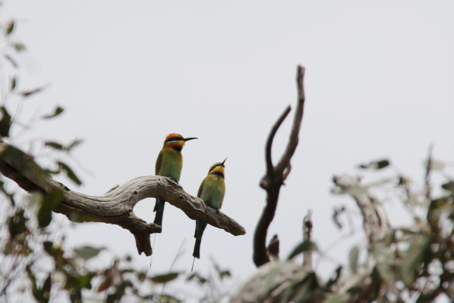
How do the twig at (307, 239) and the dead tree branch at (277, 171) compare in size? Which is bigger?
dead tree branch
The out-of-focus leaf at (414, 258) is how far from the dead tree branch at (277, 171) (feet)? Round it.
1
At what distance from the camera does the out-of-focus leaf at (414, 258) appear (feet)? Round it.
4
